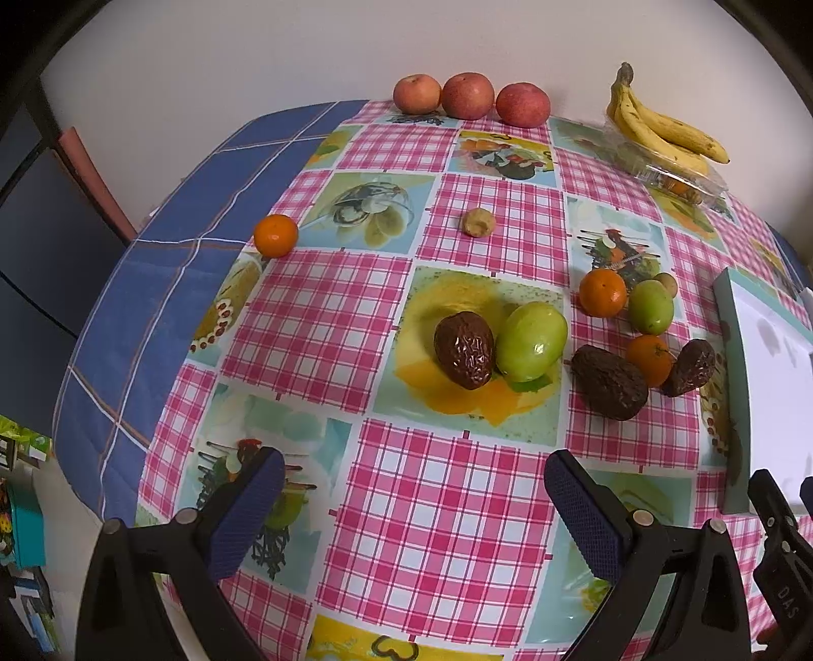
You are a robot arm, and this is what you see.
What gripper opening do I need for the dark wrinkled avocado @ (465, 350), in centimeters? That'd be about 3.5 cm.
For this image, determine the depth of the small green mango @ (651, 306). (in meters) Maybe 0.165 m.
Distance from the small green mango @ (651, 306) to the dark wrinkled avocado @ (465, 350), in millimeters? Approximately 137 mm.
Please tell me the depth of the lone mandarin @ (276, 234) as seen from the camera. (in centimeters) 22.5 cm or so.
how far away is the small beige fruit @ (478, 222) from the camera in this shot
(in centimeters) 22.4 cm.
